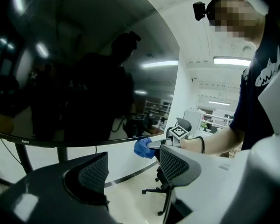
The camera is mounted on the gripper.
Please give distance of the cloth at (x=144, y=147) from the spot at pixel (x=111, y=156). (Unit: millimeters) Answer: 634 mm.
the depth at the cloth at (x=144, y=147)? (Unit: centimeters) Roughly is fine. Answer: 28 cm.
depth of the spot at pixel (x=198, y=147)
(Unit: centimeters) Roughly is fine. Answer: 25 cm.
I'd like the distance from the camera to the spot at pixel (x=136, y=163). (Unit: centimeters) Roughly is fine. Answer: 102 cm.
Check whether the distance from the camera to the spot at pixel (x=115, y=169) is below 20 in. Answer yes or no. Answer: No.
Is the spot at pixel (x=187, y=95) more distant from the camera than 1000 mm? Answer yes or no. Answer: Yes.
